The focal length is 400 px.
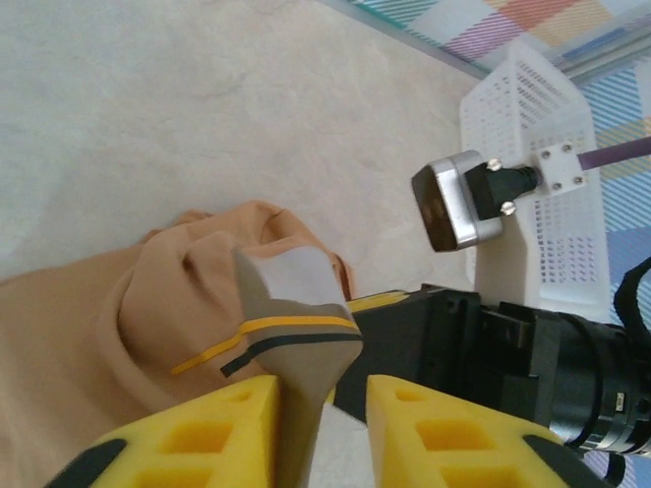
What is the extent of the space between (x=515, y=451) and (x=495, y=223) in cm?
12.8

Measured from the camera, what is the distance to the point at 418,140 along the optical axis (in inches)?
20.74

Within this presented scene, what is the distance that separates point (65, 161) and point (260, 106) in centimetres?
17.7

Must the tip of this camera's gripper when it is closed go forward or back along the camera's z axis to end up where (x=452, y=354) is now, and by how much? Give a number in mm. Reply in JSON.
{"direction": "forward", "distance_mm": 67}

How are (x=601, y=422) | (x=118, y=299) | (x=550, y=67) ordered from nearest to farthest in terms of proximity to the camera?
1. (x=601, y=422)
2. (x=118, y=299)
3. (x=550, y=67)

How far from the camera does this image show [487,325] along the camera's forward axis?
0.158 m

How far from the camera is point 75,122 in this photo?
282 millimetres

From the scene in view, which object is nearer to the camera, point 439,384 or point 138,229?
point 439,384

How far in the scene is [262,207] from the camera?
0.349m

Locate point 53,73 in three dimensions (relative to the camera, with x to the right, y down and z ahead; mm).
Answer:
(-187, -121, 277)

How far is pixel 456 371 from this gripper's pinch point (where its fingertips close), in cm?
8.6

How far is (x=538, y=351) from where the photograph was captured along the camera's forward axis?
0.133 metres

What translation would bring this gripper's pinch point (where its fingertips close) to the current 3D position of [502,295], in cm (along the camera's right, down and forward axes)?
(7.9, -1.4, 8.0)

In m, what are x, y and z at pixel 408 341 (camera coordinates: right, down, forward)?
(0.035, 0.037, 0.156)

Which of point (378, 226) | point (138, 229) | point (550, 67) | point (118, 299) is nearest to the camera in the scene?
point (118, 299)

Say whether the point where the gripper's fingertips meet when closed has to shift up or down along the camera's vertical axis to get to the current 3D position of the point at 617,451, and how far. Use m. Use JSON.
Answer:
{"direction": "down", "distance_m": 0.050}

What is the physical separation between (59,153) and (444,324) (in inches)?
10.78

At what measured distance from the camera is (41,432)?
218mm

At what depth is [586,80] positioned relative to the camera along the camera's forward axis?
69.3 cm

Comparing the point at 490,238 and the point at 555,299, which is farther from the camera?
the point at 555,299

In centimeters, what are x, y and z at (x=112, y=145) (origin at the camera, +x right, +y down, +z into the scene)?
(-15.4, -7.4, 29.5)

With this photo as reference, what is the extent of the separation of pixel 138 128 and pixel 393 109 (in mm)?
315

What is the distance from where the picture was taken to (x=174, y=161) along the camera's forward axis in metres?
0.323

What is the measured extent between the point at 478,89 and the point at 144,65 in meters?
0.443

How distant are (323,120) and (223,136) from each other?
0.124 metres

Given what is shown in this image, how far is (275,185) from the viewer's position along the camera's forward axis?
0.379m
